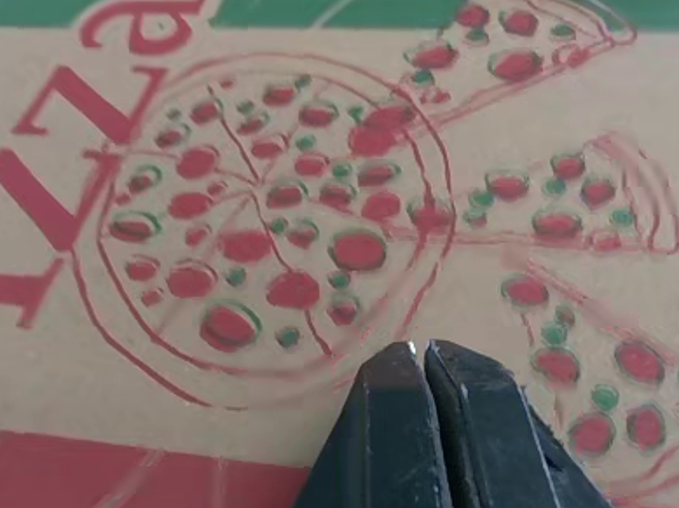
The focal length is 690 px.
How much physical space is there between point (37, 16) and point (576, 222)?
5.97 inches

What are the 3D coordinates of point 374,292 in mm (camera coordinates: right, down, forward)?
(6, 7, 118)

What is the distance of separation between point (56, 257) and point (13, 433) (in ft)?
0.12

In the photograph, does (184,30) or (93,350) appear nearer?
(93,350)

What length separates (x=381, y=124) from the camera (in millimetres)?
144

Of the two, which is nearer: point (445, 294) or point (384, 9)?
point (445, 294)

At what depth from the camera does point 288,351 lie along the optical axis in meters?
0.11

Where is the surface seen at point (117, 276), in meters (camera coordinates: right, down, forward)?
(-0.040, 0.004, 0.128)

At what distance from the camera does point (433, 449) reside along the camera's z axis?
0.218 ft

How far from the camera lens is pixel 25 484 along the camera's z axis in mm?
102

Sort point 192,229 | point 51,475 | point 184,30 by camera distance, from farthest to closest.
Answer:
point 184,30 → point 192,229 → point 51,475

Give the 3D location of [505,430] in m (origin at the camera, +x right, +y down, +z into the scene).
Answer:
(0.017, 0.018, 0.069)

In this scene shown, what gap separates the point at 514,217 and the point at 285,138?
51 millimetres

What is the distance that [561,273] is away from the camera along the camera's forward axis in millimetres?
114

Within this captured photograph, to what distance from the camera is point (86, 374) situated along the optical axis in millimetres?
114

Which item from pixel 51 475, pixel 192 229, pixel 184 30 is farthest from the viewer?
pixel 184 30

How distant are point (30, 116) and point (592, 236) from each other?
0.13m

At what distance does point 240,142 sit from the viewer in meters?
0.15

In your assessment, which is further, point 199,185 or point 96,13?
point 96,13

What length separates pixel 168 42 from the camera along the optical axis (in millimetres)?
175

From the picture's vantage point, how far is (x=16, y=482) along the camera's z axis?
10.2cm

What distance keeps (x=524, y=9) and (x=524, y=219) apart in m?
0.06

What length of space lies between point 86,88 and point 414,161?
8.3 cm
